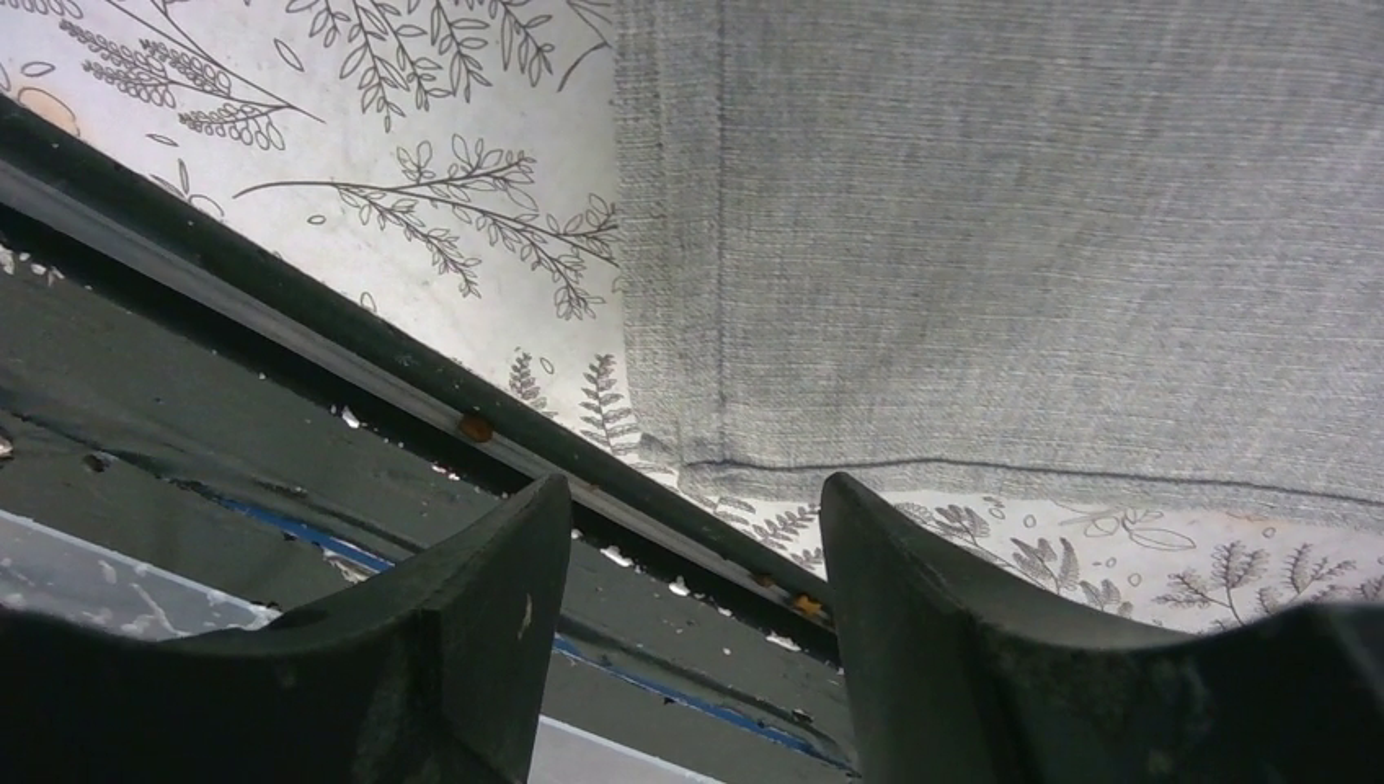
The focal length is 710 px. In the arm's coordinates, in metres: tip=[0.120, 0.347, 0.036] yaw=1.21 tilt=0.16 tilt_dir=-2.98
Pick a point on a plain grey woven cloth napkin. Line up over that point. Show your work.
Plain grey woven cloth napkin: at (1001, 219)
Where the gripper would land: (706, 388)
Offset right in the image ≈ 0.057 m
Offset up in the image ≈ 0.047 m
Image right, in the arm's axes = (cos(yaw), sin(yaw)) = (cos(1.21), sin(1.21)) = (0.353, 0.936)
Image up, in the arm's axes = (-sin(yaw), cos(yaw)) = (-0.936, 0.353)
Move = offset right × image right + offset up × image up = 0.057 × (0.353, 0.936) + 0.047 × (-0.936, 0.353) = (-0.024, 0.070) m
New position = tip + move = (0.120, 0.347) + (-0.024, 0.070) = (0.096, 0.417) m
Length of the move = √((-0.024)² + 0.070²) = 0.074 m
Lined up to begin with (within 0.02 m)? 0.074 ≥ 0.02, so no
